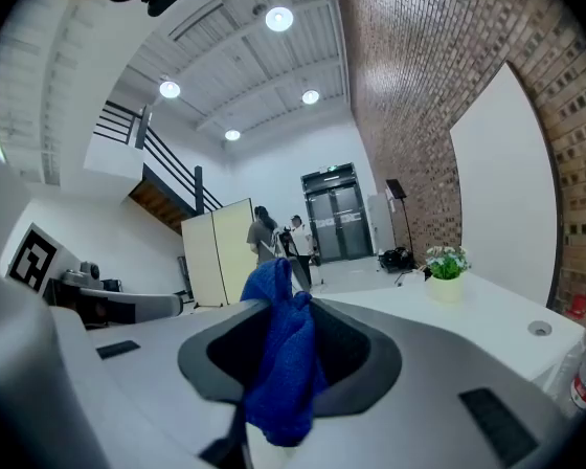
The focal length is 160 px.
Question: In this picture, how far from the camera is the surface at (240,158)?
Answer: Roughly 616 centimeters.

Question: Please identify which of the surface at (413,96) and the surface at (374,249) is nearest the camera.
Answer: The surface at (413,96).

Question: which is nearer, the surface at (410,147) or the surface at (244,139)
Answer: The surface at (410,147).

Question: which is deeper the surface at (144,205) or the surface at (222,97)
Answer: The surface at (222,97).

